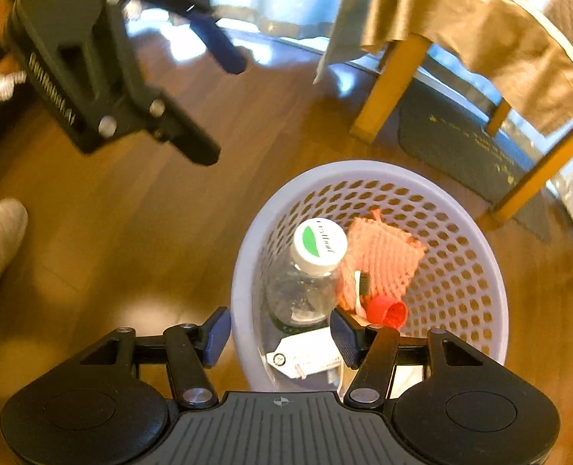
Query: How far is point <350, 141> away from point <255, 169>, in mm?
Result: approx. 220 millimetres
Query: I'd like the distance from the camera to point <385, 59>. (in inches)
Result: approx. 27.5 inches
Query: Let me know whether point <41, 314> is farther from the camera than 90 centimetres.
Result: no
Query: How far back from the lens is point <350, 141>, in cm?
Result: approx. 58.0 centimetres
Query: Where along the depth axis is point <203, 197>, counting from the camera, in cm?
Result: approx. 47.6 centimetres
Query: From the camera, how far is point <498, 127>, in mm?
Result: approx. 666 millimetres
